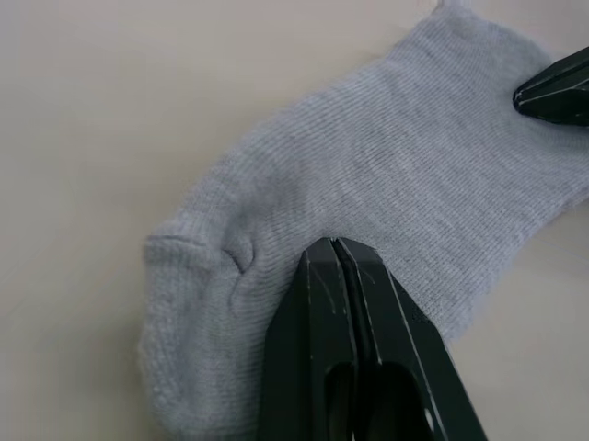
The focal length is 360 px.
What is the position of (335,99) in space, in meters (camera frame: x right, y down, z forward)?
(0.011, -0.033, 0.100)

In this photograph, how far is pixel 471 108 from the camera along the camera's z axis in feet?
0.38

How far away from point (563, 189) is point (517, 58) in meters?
0.05

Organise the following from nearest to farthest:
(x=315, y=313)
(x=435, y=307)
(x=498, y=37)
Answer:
(x=315, y=313) < (x=435, y=307) < (x=498, y=37)

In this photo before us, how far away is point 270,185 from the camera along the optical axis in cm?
8.2

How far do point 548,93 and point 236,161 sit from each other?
113 millimetres

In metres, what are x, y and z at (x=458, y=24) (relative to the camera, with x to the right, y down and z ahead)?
(0.057, -0.068, 0.123)

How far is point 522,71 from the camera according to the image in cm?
13.0

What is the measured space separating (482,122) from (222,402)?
0.369ft

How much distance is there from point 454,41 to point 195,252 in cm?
11.2

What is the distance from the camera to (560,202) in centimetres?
11.5

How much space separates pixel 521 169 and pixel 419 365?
3.56 inches

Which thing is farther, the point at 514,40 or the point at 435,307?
the point at 514,40

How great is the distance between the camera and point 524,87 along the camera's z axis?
125 mm

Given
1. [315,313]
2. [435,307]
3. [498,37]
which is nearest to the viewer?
[315,313]

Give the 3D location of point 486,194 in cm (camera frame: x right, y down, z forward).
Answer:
(5.8, -0.8, 10.9)

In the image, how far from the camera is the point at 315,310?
62 millimetres

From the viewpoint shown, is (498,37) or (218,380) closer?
(218,380)

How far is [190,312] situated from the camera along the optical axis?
0.07m

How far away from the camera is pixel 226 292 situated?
0.08 metres

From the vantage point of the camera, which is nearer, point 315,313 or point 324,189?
point 315,313

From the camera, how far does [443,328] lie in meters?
0.09

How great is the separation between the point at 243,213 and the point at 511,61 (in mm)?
117
